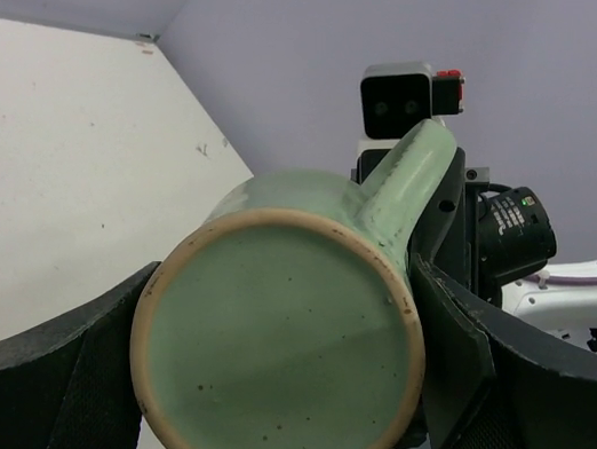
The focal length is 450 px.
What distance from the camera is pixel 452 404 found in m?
0.066

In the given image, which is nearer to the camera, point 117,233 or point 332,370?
point 332,370

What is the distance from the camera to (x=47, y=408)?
88 mm

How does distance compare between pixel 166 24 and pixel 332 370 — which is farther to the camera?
pixel 166 24

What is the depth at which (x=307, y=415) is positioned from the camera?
0.106 m

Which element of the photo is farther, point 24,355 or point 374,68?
point 374,68

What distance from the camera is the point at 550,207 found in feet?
2.337

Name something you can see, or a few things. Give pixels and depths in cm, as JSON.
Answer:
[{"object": "mug", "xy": [275, 376], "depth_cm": 10.6}]

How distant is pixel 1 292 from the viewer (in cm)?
41.1

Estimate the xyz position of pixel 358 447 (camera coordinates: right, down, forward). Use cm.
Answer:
(1.4, 5.3, 10.6)

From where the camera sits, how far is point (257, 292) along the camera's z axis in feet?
0.345

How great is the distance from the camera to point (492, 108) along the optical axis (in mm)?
718

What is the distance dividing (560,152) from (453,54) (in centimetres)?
23.6

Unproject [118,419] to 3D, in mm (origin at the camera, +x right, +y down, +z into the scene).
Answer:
(-45, 49, 113)

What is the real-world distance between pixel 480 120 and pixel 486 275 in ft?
1.640

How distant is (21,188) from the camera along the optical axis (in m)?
0.486

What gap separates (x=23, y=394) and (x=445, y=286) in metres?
0.096

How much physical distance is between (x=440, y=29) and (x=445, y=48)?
3.3 centimetres
